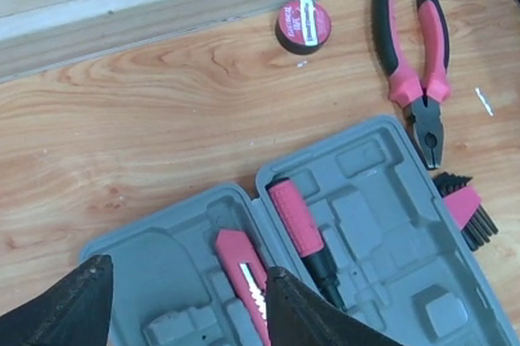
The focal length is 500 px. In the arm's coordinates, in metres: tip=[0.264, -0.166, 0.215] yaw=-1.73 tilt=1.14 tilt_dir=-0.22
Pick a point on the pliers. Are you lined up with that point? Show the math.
Pliers: pixel (420, 96)
Where the gripper would land if lowered vertically: (156, 312)
Offset right in the picture ≈ 0.196 m
Offset up in the picture ≈ 0.167 m
Picture right, in the arm's axes = (cos(yaw), sin(yaw)) = (cos(-1.73), sin(-1.73)) = (-0.159, -0.987)
Picture up, in the arm's axes = (-sin(yaw), cos(yaw)) = (0.987, -0.159)
Move = offset right × picture right + offset up × picture up = 0.196 × (-0.159, -0.987) + 0.167 × (0.987, -0.159) = (0.134, -0.220) m
Goal = tip + move = (0.264, -0.166) + (0.134, -0.220) = (0.398, -0.386) m
Length of the move = √(0.134² + (-0.220)²) = 0.258 m
Lined up (within 0.02 m)? 0.258 ≥ 0.02, so no
